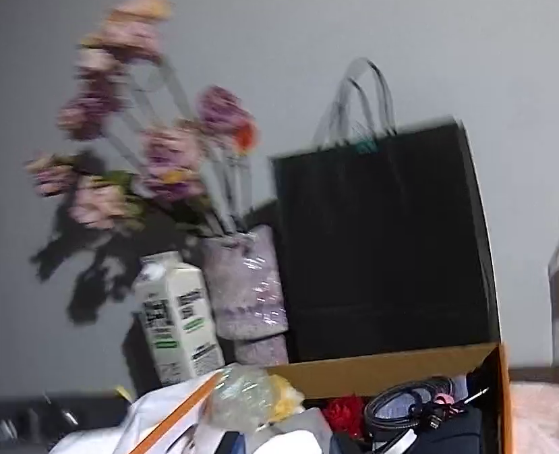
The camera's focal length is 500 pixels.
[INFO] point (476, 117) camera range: 0.597 m
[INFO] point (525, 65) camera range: 0.555 m
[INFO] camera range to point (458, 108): 0.606 m
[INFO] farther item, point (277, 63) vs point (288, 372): point (277, 63)
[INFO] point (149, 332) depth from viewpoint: 0.699 m
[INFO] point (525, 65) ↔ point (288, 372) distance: 0.475 m
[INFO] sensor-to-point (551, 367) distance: 0.580 m
